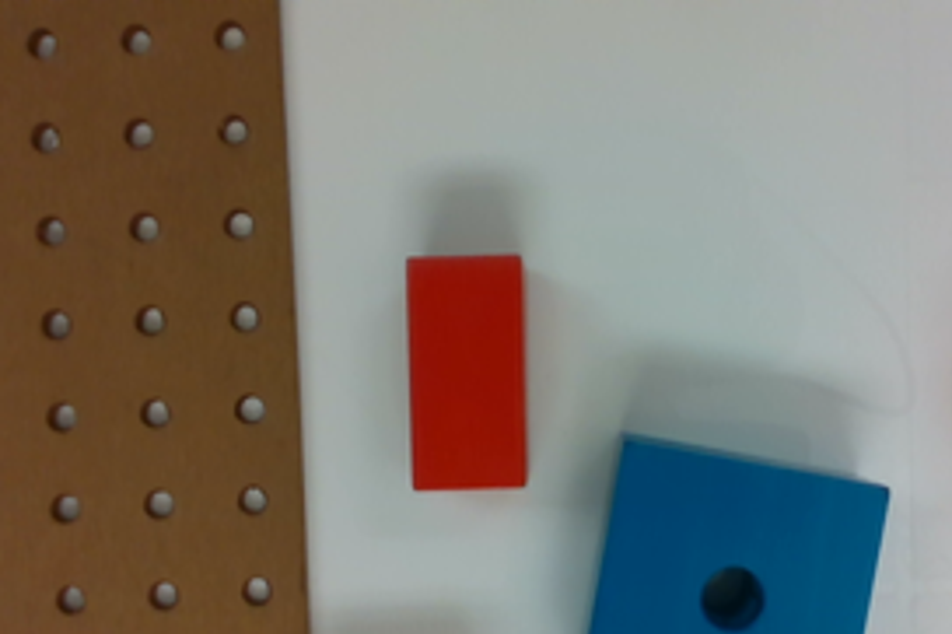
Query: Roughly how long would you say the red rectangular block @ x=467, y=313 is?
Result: around 2.3 inches
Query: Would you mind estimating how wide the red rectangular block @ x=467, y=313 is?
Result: around 1.1 inches
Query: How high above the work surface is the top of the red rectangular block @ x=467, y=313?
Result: around 1.1 inches
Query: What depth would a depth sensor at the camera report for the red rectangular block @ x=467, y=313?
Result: around 10.5 inches
